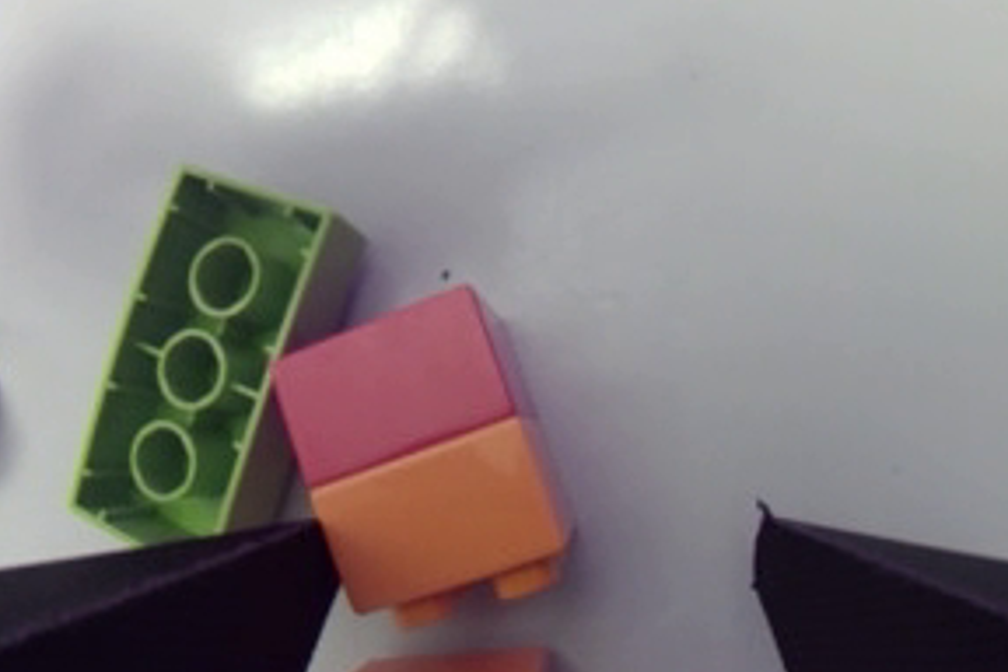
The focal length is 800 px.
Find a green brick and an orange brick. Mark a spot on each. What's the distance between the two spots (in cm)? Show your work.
Green brick: pixel (204, 344), depth ≈ 12.4 cm
Orange brick: pixel (446, 516), depth ≈ 10.4 cm
Gap across the image ≈ 4.9 cm
Depth gap = 12.4 - 10.4 = 2.0 cm
Straight-line distance = sqrt(gap across the image^2 + depth gap^2) = sqrt(4.9^2 + 2.0^2) = 5.3 cm
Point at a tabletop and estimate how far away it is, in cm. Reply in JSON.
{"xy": [862, 176], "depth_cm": 13.4}
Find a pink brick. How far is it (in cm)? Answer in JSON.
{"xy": [393, 386], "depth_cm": 10.7}
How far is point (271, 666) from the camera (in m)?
0.090
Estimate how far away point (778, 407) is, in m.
0.131
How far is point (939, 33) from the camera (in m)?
0.137
